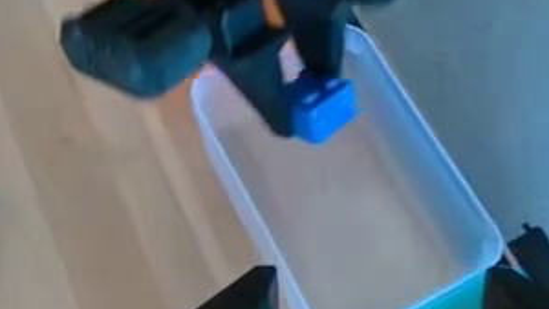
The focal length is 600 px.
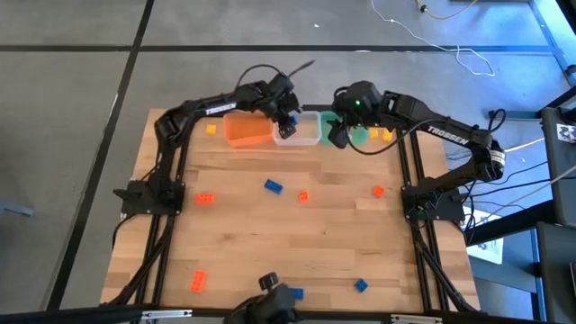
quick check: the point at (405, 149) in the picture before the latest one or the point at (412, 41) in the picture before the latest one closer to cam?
point at (405, 149) in the picture before the latest one
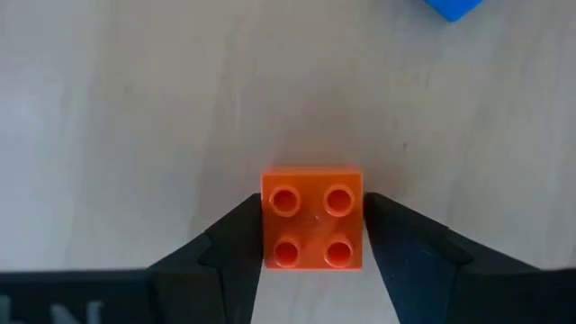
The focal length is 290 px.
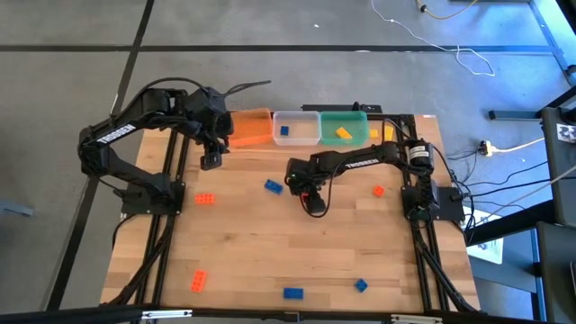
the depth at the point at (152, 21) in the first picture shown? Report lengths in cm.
21.3
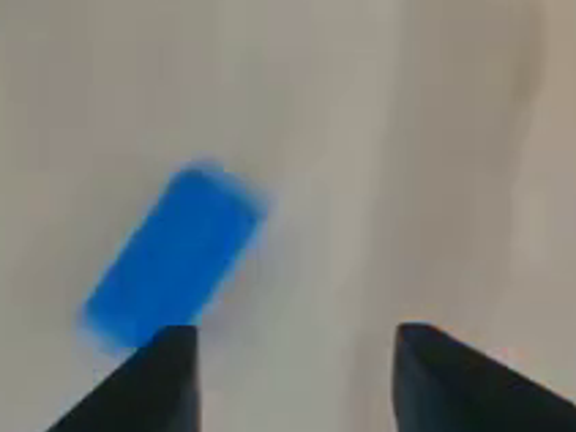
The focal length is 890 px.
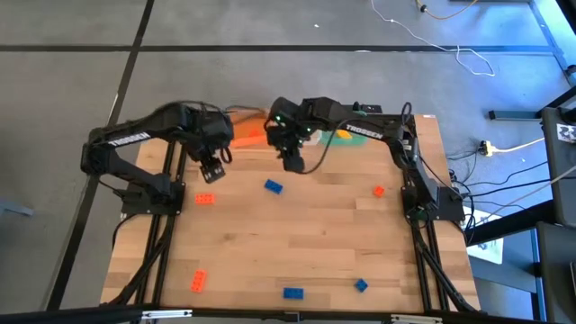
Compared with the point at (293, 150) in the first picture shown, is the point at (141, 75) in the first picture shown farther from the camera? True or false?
false
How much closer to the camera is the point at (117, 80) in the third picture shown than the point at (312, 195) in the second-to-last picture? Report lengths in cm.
21.2
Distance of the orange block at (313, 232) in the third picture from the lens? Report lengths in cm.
9.4
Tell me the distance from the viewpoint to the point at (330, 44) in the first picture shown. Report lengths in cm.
28.8
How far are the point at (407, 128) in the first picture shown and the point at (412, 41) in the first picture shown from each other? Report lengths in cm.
116.2
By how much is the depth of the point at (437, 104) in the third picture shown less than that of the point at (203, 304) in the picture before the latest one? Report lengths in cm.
19.2
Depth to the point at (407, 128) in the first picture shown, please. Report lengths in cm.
41.1
